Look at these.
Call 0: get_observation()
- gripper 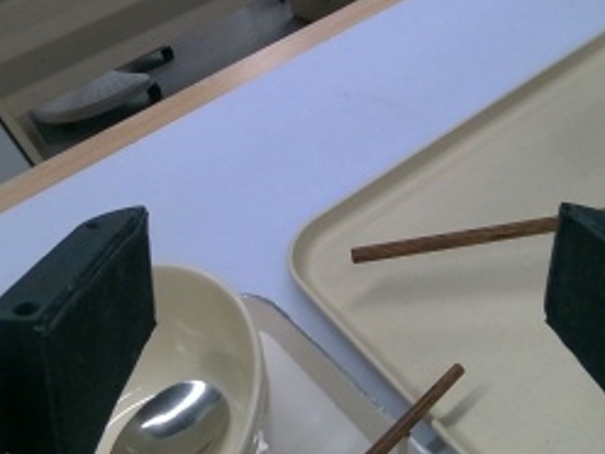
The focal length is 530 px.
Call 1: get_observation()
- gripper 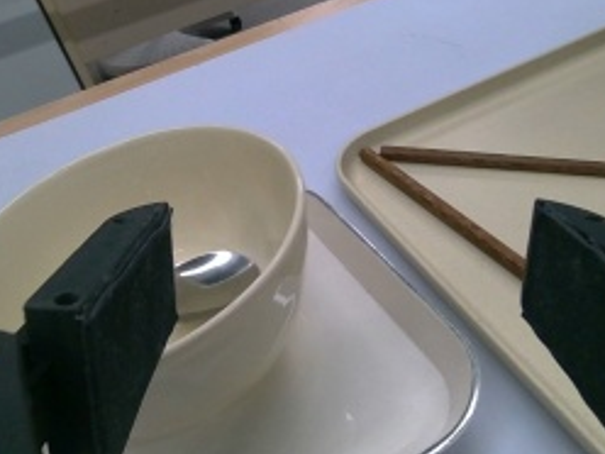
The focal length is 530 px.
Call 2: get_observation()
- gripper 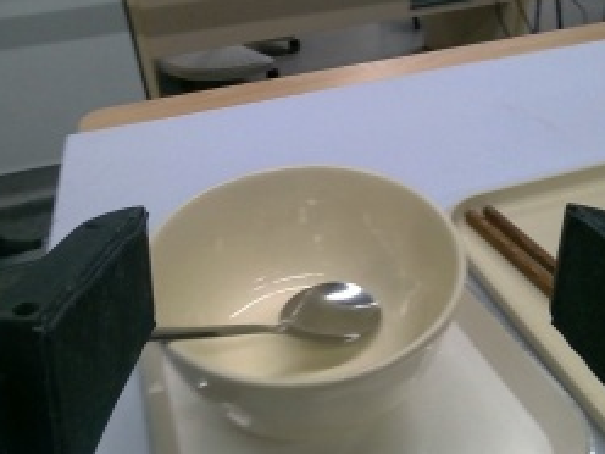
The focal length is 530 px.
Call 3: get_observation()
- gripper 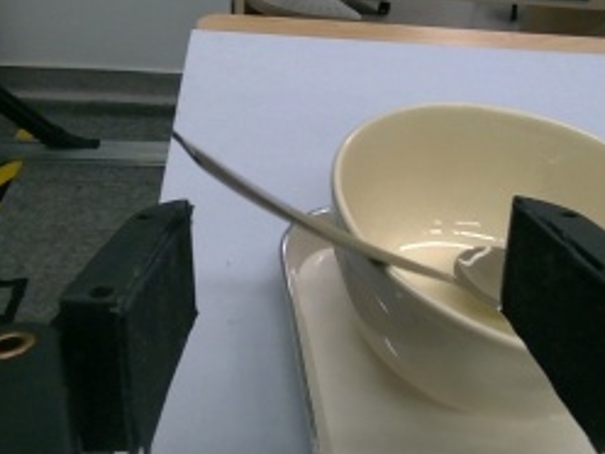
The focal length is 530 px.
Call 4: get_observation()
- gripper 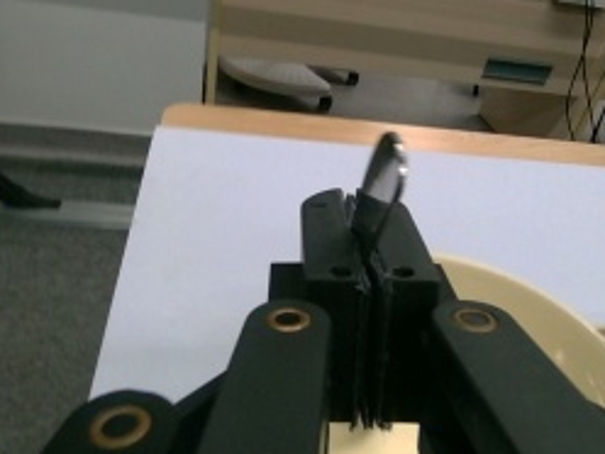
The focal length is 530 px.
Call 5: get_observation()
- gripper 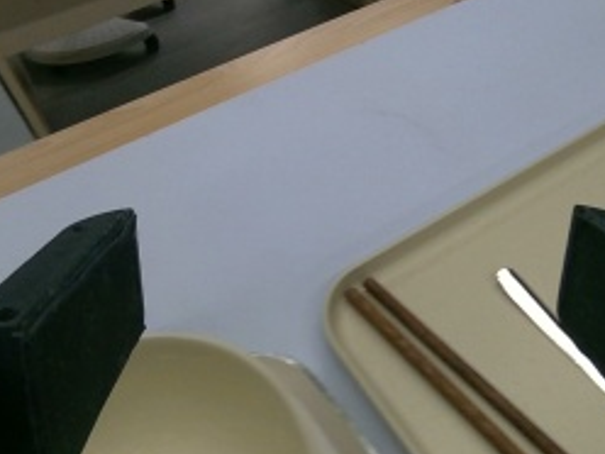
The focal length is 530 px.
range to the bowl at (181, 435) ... 20.6 cm.
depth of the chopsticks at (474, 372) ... 22.9 cm.
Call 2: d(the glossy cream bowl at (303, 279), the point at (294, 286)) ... 0.6 cm.
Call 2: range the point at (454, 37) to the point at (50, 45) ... 141.9 cm.
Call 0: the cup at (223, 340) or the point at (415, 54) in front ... The cup at (223, 340).
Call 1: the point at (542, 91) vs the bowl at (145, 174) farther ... The point at (542, 91).
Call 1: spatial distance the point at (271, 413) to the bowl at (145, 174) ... 10.9 cm.
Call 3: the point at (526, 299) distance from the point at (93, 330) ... 7.3 cm.
